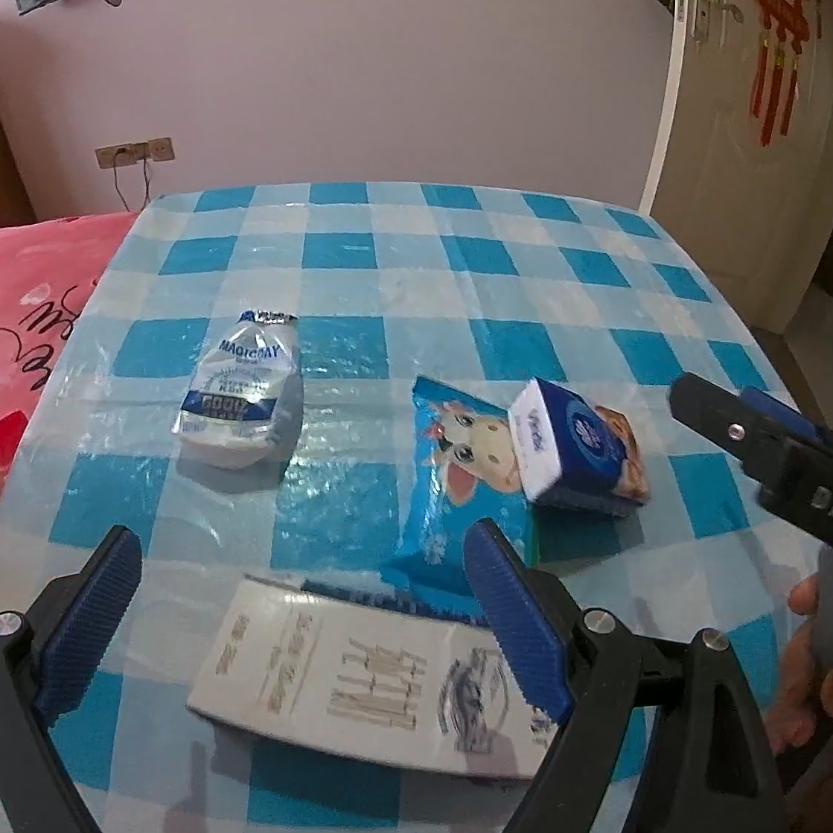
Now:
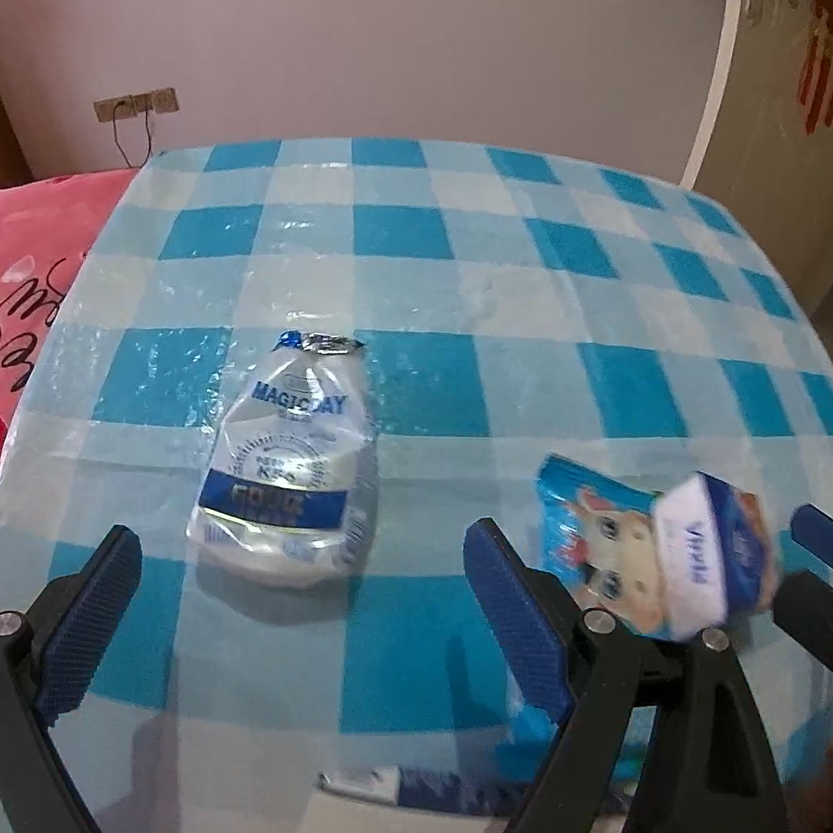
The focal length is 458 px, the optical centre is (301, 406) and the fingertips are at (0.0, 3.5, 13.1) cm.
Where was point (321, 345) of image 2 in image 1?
[267, 318]
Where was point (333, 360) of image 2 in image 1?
[274, 327]
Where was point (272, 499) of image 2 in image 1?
[227, 404]
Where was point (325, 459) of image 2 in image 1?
[263, 381]
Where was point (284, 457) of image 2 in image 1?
[237, 380]
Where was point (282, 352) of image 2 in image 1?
[241, 324]
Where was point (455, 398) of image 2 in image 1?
[365, 355]
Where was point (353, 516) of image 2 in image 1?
[279, 413]
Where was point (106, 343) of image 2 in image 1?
[119, 329]
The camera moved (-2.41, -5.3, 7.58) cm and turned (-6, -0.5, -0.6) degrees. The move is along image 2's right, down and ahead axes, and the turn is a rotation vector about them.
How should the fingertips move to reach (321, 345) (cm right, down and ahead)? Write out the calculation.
Match in image 1: (267, 318)
Lens distortion: small
With the camera's turn undone = (267, 318) rotated by (6, 0.5, 0.6) degrees = (271, 267)
Shift in y = 267 - 345 = -78 px
Pixels from centre = 267 - 406 = -139 px
Depth = (focal length * move down - pixels from centre * move ahead) / shift = (458 * (-5.3) - (-139) * 7.58) / (-78) = (-2427.4 - (-1053.62)) / (-78) = -1373.78 / (-78) = 17.6 cm
Right of the camera = (x - centre x) * depth / focal length = (321 - 301) * 17.6 / 458 = 0.8 cm
Down from the camera = (y - centre y) * depth / focal length = (345 - 406) * 17.6 / 458 = -2.3 cm
Offset = (right, down, depth) - fingertips = (0.8, -2.3, 17.6) - (0.0, 3.5, 13.1) = (0.8, -5.8, 4.5) cm
Is that point where the fingertips would close? no
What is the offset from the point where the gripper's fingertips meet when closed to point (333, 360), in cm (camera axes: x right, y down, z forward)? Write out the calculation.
Match in image 1: (274, 327)
Lens distortion: small
With the camera's turn undone = (274, 327) rotated by (6, 0.5, 0.6) degrees = (279, 276)
Shift in y = 276 - 360 = -84 px
Pixels from centre = 276 - 406 = -130 px
Depth = (focal length * move down - pixels from centre * move ahead) / shift = (458 * (-5.3) - (-130) * 7.58) / (-84) = (-2427.4 - (-985.4)) / (-84) = -1442 / (-84) = 17.2 cm
Right of the camera = (x - centre x) * depth / focal length = (333 - 301) * 17.2 / 458 = 1.2 cm
Down from the camera = (y - centre y) * depth / focal length = (360 - 406) * 17.2 / 458 = -1.7 cm
Offset = (right, down, depth) - fingertips = (1.2, -1.7, 17.2) - (0.0, 3.5, 13.1) = (1.2, -5.2, 4.1) cm
Is that point where the fingertips would close? no
